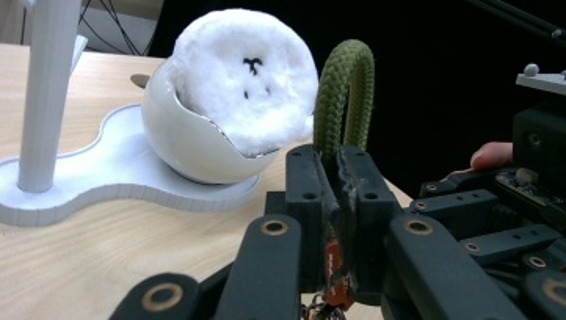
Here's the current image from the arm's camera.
Between the point at <300, 110> and the point at <557, 167>, the nearer to the camera turns out to be the point at <557, 167>.
Between the point at <279, 94> and the point at <442, 220>, the nearer to the camera turns out to be the point at <442, 220>.
Between the point at <206, 272> and the point at <413, 192>, the nearer to the camera turns out to be the point at <206, 272>.
The 3D distance between the point at <413, 192> and the point at <300, 110> comes to 100.0 cm.
